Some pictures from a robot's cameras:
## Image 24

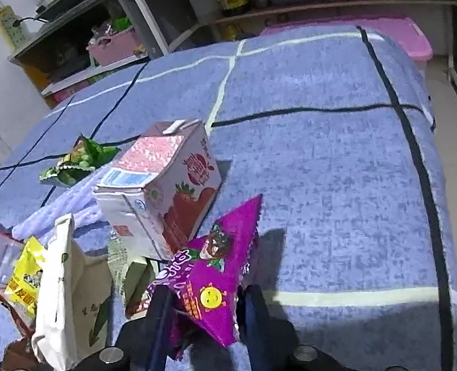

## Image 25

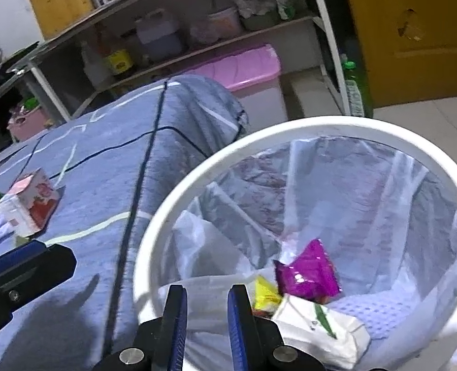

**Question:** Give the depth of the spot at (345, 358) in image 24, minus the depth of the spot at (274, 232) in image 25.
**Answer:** -0.226 m

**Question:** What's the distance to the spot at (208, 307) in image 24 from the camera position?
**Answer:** Around 0.105 m

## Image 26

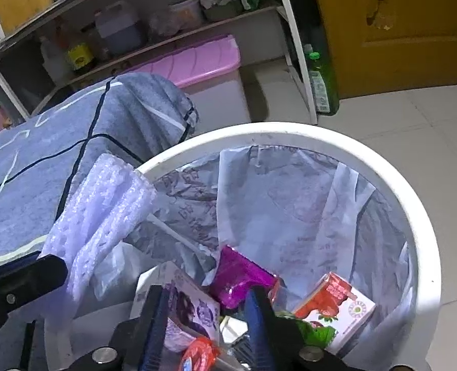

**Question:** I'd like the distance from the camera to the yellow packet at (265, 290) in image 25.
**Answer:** Around 0.305 m

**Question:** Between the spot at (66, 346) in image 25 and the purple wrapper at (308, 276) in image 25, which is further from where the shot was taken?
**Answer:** The purple wrapper at (308, 276) in image 25

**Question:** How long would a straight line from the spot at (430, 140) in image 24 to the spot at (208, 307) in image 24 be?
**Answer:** Around 0.185 m

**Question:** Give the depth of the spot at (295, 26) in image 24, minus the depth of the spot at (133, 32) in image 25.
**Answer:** -0.213 m

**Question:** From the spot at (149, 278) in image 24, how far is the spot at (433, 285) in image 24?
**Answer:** Around 0.149 m

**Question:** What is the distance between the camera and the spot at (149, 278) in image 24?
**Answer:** Around 0.166 m

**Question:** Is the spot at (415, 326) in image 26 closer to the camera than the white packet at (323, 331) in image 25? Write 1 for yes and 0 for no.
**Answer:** 1

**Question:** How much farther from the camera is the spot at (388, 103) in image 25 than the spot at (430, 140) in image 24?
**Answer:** 0.912 m

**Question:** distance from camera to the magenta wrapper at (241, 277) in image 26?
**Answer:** Around 0.274 m

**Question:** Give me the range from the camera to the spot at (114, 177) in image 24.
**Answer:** Around 0.153 m

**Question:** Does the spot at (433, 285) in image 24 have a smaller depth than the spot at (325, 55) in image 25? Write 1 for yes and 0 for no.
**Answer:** 1

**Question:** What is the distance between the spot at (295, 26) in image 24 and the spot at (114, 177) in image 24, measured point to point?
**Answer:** Around 1.032 m

